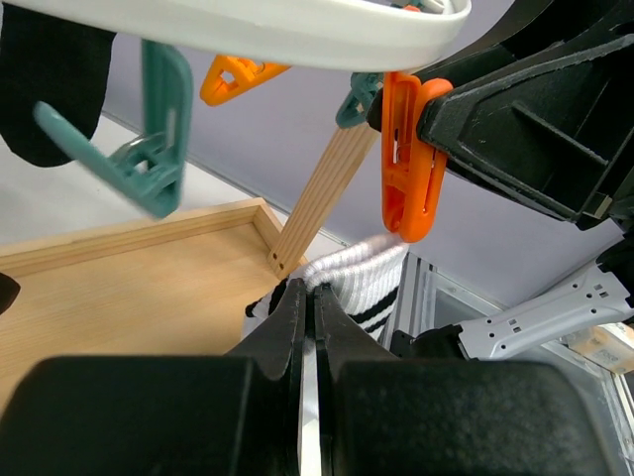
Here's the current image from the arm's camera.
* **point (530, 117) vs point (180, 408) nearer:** point (180, 408)
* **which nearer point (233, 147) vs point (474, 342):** point (474, 342)
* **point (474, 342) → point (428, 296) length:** 28.2 centimetres
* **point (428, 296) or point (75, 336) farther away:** point (428, 296)
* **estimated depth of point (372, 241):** 15.4 centimetres
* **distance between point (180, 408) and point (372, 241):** 12.8 centimetres
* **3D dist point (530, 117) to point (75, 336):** 49.8 centimetres
